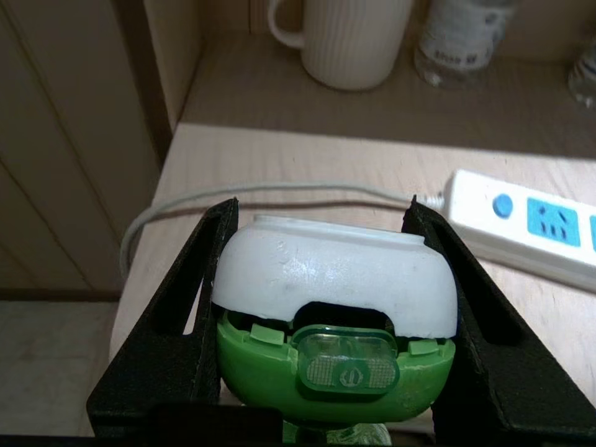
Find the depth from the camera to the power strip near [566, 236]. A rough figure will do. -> approximately 26 centimetres
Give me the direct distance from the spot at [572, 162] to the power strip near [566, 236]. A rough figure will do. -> approximately 12 centimetres
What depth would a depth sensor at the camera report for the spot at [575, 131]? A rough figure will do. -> approximately 38 centimetres
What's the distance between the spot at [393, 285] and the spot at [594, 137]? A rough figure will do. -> approximately 40 centimetres
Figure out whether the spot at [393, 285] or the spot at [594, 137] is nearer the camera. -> the spot at [393, 285]
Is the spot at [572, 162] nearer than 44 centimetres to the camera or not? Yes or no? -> yes
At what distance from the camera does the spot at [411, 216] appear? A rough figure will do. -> approximately 13 centimetres
